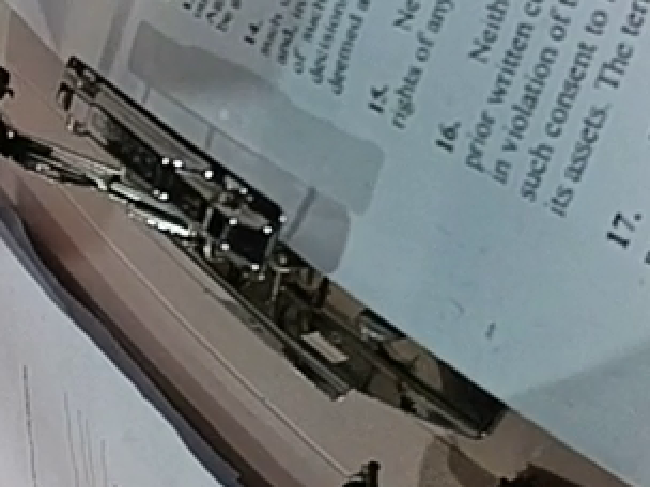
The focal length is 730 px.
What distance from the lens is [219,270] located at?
13.1 cm

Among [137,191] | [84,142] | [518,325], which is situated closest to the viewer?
[518,325]

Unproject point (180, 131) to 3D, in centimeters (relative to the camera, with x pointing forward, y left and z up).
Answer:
(14.2, 2.9, 2.2)

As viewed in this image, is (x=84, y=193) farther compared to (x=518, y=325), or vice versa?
(x=84, y=193)

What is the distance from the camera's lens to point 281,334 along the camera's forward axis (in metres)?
0.122

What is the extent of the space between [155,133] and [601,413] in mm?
96

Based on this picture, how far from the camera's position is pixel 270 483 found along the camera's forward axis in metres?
0.143

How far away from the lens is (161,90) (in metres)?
0.146

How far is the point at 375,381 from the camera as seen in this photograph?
0.363 ft

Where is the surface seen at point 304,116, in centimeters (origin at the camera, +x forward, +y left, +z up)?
(11.5, 0.3, 2.0)

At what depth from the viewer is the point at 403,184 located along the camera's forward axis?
10.2 cm

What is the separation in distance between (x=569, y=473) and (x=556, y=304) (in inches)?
0.96

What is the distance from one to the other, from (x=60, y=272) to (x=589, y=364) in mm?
165

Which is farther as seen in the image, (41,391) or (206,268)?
(41,391)

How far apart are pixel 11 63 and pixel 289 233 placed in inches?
6.00

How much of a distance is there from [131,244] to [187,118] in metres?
0.041

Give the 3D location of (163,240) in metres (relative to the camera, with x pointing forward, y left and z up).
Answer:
(0.156, 0.035, 0.000)

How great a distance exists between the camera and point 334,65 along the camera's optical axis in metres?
0.109

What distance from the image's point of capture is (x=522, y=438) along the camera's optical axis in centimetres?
9.7

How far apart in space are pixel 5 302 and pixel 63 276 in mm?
46

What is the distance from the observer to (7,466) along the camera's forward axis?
28.2cm

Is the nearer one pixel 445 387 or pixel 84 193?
pixel 445 387

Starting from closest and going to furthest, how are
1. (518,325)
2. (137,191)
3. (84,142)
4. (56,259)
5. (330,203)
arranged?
(518,325), (330,203), (137,191), (84,142), (56,259)
